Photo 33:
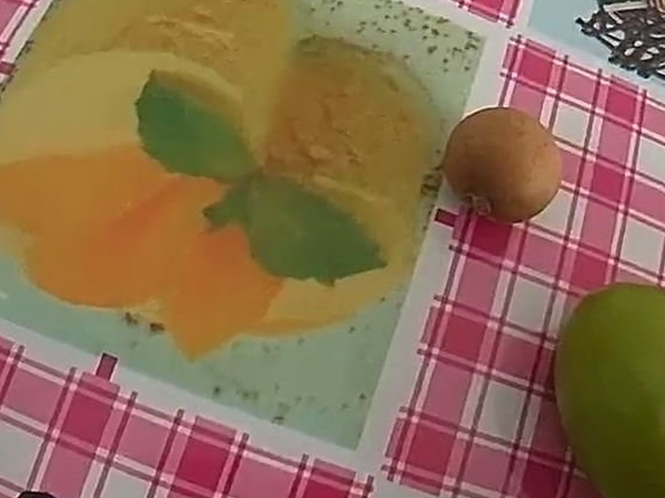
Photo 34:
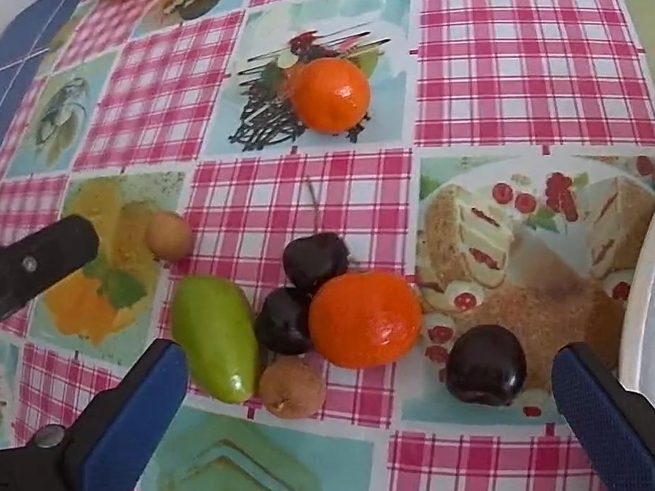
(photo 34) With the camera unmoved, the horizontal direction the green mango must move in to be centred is right.
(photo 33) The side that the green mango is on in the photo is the right.
